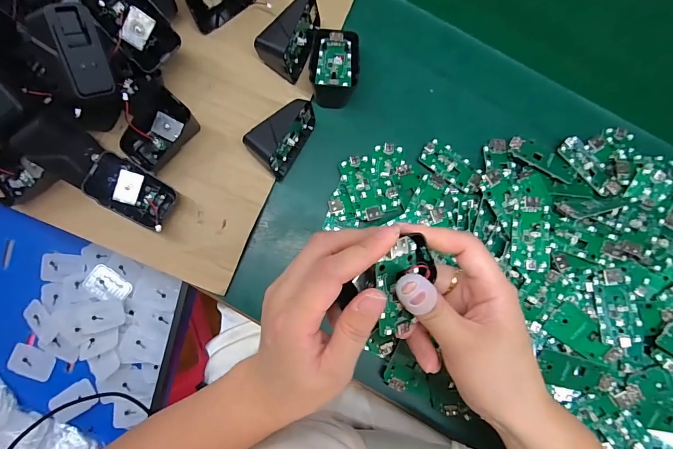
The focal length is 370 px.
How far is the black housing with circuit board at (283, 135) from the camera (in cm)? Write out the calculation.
Edge pixels: (253, 154), (310, 101)
Physical size ≈ 7.1 cm
Apparent size = sqrt((310 - 253)^2 + (154 - 101)^2) = 78 px
Depth = focal length * physical size / apparent size = 370 * 7.1 / 78 = 33.7 cm
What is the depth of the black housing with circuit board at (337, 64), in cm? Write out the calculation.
Edge pixels: (334, 29), (334, 109)
Physical size ≈ 7.4 cm
Apparent size = 109 - 29 = 80 px
Depth = focal length * physical size / apparent size = 370 * 7.4 / 80 = 34.2 cm
